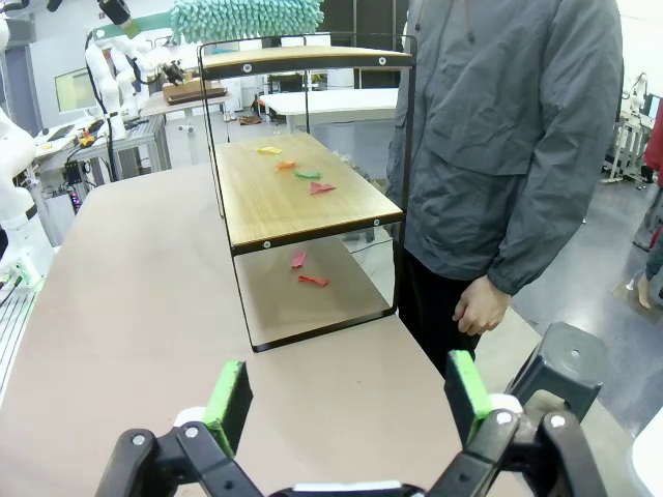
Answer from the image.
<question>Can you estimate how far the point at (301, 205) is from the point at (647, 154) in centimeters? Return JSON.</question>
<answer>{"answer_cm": 419.2}</answer>
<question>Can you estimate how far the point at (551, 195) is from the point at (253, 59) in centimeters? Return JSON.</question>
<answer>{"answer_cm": 39.2}</answer>
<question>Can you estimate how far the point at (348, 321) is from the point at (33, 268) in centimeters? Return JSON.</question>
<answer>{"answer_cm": 87.2}</answer>
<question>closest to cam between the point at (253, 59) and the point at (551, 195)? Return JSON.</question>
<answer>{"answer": "point at (253, 59)"}</answer>
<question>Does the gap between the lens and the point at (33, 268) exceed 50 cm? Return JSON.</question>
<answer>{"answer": true}</answer>
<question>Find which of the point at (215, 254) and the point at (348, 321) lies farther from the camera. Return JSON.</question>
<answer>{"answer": "point at (215, 254)"}</answer>
